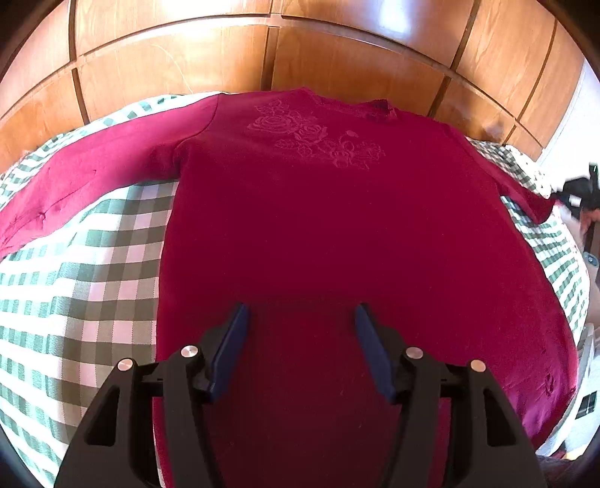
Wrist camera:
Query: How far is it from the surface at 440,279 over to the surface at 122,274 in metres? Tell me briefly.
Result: 0.217 metres or so.
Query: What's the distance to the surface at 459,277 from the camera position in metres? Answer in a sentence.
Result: It's about 0.137 metres away.
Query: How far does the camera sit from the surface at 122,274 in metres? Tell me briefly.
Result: 0.123 metres from the camera.
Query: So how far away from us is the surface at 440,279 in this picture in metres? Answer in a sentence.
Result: The depth is 0.134 metres.
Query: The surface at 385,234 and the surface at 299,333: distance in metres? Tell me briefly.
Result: Estimated: 0.086 metres.
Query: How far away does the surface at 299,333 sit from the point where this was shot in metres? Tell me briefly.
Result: 0.106 metres or so.
